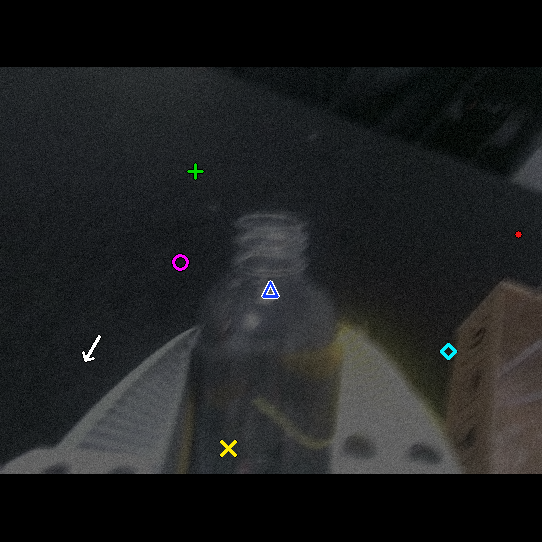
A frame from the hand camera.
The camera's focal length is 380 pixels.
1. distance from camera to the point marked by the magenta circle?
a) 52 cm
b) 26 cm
b
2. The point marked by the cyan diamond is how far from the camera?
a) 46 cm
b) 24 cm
b
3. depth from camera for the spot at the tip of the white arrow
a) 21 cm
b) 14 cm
a
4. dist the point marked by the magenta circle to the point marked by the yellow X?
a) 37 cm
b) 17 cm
b
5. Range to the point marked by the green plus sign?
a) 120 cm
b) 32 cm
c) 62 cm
b
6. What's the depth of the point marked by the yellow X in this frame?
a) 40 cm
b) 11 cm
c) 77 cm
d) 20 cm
b
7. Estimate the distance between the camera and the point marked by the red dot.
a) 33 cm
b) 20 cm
a
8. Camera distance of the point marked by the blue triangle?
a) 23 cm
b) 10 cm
b
